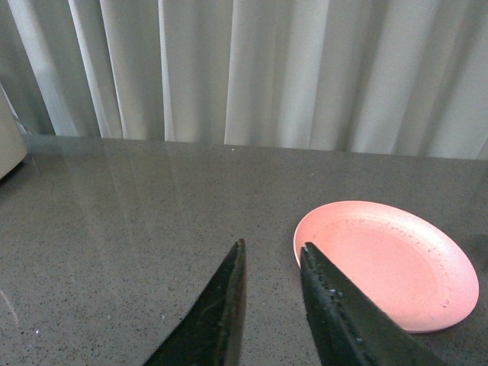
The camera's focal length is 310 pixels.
What lateral offset separates the plate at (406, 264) from the gripper's fingertips?
Right: 21.3 cm.
wrist view, how much up or down to line the jaws with the plate?
Down: 22.8 cm.
How far forward is the plate, measured from the fingertips along where the gripper points?
22.6 cm.
